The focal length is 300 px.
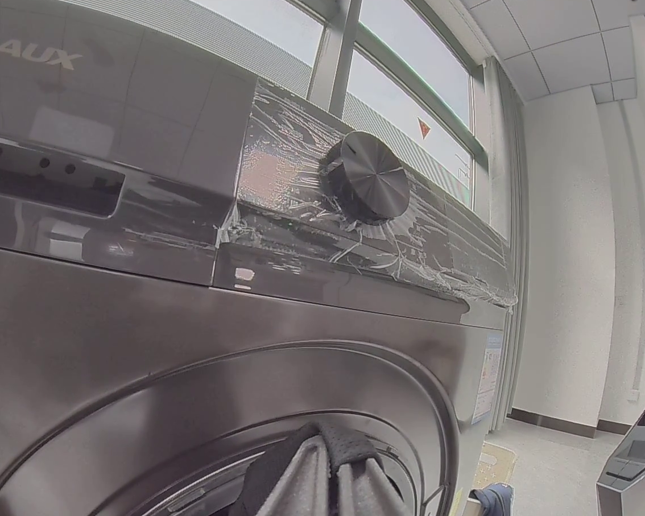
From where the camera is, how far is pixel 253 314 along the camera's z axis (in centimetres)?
13.9

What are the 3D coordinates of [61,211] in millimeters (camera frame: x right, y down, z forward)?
(-99, -20, 90)

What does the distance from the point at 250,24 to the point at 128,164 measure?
1.272m

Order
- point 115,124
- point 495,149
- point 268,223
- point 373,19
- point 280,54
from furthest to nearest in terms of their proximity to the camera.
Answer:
point 495,149 > point 373,19 > point 280,54 > point 268,223 > point 115,124

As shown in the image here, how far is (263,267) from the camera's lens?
0.466 feet

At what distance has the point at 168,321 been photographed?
11.5cm

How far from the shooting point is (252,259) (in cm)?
13.9

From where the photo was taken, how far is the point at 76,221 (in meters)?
0.094

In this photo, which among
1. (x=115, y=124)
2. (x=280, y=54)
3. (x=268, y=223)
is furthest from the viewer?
(x=280, y=54)

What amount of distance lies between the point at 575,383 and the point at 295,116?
2432 millimetres

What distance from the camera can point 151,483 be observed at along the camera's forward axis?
0.111m

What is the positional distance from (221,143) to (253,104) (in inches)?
1.31

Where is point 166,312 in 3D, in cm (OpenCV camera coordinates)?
(-6.6, 2.2, 11.5)

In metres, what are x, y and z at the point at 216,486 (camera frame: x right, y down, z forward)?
(-0.057, 0.121, 0.125)

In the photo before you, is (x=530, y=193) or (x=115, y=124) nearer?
(x=115, y=124)

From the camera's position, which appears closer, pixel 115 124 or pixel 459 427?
pixel 115 124

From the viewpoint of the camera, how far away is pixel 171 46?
0.391ft

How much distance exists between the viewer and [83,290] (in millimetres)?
95

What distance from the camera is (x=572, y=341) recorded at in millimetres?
1627

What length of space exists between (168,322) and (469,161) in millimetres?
2317

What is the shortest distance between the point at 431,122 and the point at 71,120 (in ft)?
6.314

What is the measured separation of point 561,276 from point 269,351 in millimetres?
2417
